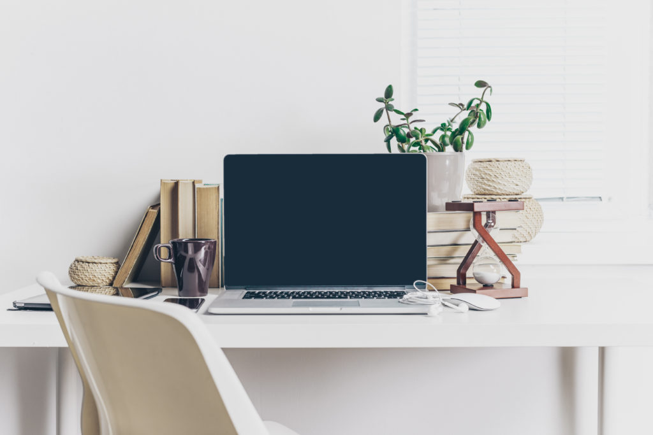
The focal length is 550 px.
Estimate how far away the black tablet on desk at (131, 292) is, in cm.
102.6
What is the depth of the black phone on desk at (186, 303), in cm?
101.5
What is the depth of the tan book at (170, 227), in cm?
120.5
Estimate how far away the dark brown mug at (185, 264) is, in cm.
108.8
